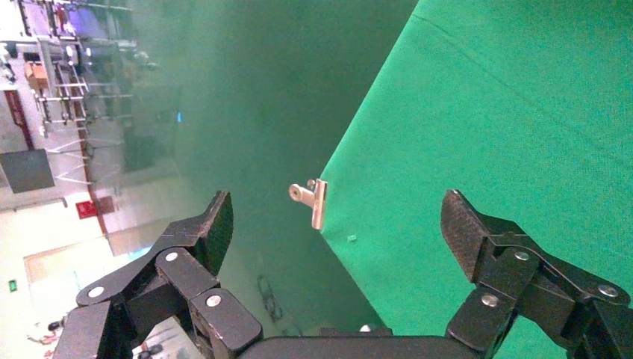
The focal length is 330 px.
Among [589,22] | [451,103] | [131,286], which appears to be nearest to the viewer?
[131,286]

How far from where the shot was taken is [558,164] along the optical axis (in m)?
0.226

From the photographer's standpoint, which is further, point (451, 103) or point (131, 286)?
point (451, 103)

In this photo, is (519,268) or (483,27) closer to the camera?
(519,268)

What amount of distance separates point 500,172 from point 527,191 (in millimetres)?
24

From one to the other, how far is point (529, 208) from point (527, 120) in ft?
0.219

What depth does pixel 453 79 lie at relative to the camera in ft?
0.864

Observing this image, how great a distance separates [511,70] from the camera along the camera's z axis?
9.10 inches

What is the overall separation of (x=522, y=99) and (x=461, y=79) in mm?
47

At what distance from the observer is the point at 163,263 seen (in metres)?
0.100

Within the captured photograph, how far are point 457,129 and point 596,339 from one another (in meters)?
0.214

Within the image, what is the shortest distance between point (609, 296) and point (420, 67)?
0.767 feet

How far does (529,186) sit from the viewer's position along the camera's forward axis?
24.3 centimetres

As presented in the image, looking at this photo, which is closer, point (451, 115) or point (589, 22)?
point (589, 22)

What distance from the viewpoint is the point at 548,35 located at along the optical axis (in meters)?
0.210

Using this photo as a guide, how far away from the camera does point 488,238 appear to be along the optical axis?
11.5 cm

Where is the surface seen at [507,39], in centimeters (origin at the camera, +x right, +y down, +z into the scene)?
(13.5, -10.2, 22.7)

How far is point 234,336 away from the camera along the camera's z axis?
74mm

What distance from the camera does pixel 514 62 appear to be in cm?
22.8

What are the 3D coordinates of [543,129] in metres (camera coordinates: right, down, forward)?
(0.159, -0.038, 0.226)

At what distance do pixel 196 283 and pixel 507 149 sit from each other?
9.60 inches

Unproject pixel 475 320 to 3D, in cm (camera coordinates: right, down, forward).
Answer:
(3.8, 3.3, 7.7)

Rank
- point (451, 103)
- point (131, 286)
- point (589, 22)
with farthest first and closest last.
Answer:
point (451, 103) > point (589, 22) > point (131, 286)
